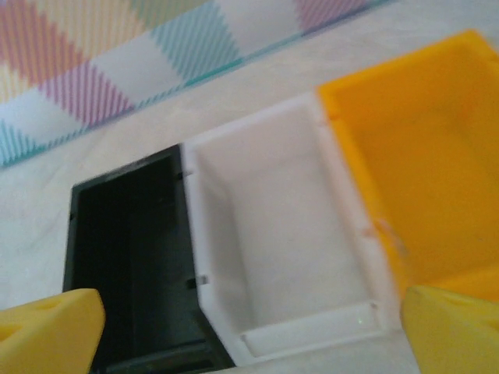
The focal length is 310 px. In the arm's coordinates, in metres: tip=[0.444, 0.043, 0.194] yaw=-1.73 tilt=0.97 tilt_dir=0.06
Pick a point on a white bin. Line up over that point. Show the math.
White bin: pixel (295, 280)
Where the gripper would land: (311, 326)
Error right in the image: about -0.018 m
Error up in the image: about 0.040 m
Image right, in the arm's axes = (cos(yaw), sin(yaw)) = (cos(-1.73), sin(-1.73)) = (-0.159, -0.987)
Image up, in the arm's axes = (-sin(yaw), cos(yaw)) = (0.987, -0.159)
Move = error right * image right + error up * image up = -0.018 * (-0.159, -0.987) + 0.040 * (0.987, -0.159) = (0.042, 0.011) m
Target = tip + move = (0.444, 0.043) + (0.042, 0.011) = (0.486, 0.054) m
Distance to move = sqrt(0.042^2 + 0.011^2) = 0.043 m
Lined up before moving (within 0.02 m)? 0.043 >= 0.02, so no
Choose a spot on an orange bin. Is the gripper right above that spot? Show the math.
Orange bin: pixel (415, 118)
Where the gripper would land: (311, 326)
Error right in the image: about 0.109 m
Error up in the image: about 0.177 m
Image right, in the arm's axes = (cos(yaw), sin(yaw)) = (cos(-1.73), sin(-1.73)) = (-0.159, -0.987)
Image up, in the arm's axes = (-sin(yaw), cos(yaw)) = (0.987, -0.159)
Move = error right * image right + error up * image up = 0.109 * (-0.159, -0.987) + 0.177 * (0.987, -0.159) = (0.157, -0.136) m
Target = tip + move = (0.444, 0.043) + (0.157, -0.136) = (0.601, -0.093) m
Distance to move = sqrt(0.157^2 + (-0.136)^2) = 0.208 m
Lined up (within 0.02 m)? 0.208 >= 0.02, so no
